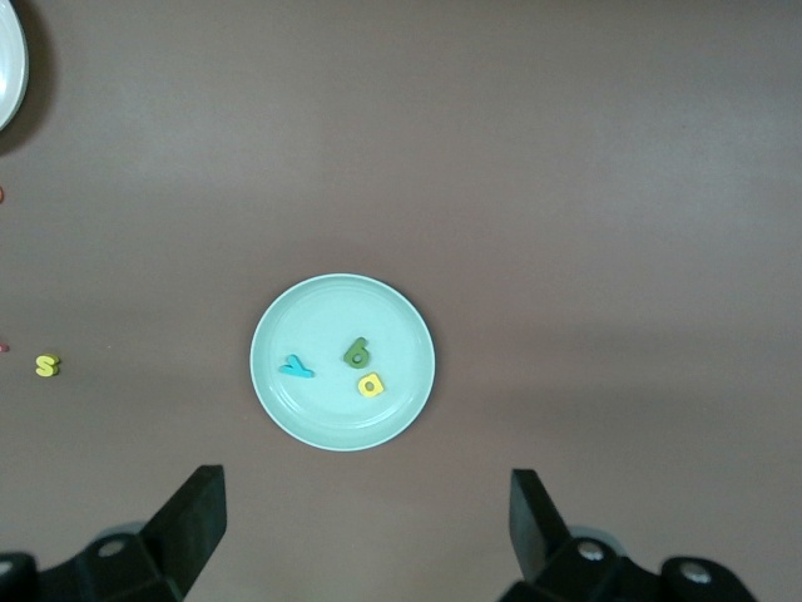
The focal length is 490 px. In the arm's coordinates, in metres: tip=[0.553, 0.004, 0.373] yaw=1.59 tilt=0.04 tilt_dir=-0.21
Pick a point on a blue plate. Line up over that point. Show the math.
Blue plate: pixel (341, 350)
Spot straight below the gripper: (393, 307)
Gap right in the image: about -0.059 m
Gap up in the image: about -0.049 m
Image right, in the arm's axes = (cos(yaw), sin(yaw)) = (cos(1.59), sin(1.59)) = (-0.019, 1.000)
Image up, in the arm's axes = (-sin(yaw), cos(yaw)) = (-1.000, -0.019)
Move = gap right * image right + gap up * image up = -0.059 * (-0.019, 1.000) + (-0.049) * (-1.000, -0.019) = (0.050, -0.058) m
Target = tip + move = (0.553, 0.004) + (0.050, -0.058) = (0.603, -0.054) m
Length of the move = sqrt(0.050^2 + (-0.058)^2) = 0.077 m
Lined up already (within 0.02 m)? 0.077 >= 0.02, so no
